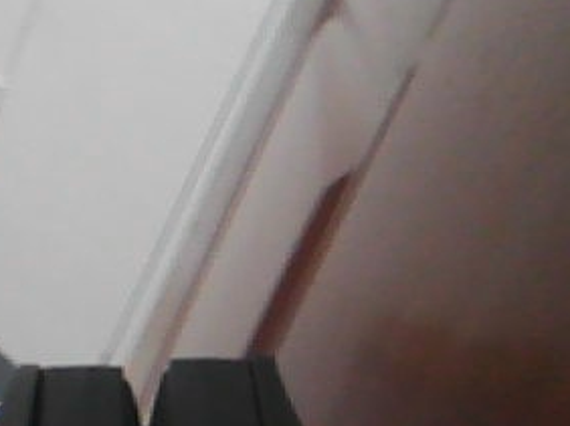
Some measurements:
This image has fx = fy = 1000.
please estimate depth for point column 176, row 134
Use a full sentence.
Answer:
From the lens, point column 176, row 134 is about 2.03 meters away.
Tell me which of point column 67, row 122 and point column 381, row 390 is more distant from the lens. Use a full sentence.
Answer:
Of the two, point column 67, row 122 and point column 381, row 390, the farther is point column 67, row 122.
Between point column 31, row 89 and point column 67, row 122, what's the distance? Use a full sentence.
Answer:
The Euclidean distance from point column 31, row 89 to point column 67, row 122 measures 0.12 meters.
